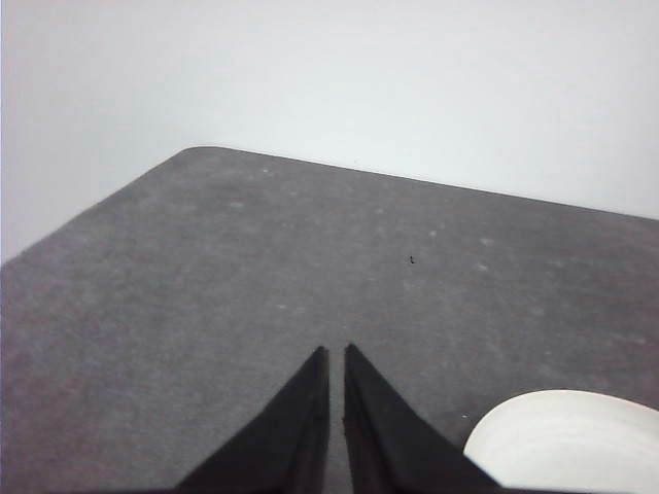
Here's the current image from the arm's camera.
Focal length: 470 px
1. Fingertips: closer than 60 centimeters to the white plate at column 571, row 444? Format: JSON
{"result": true}
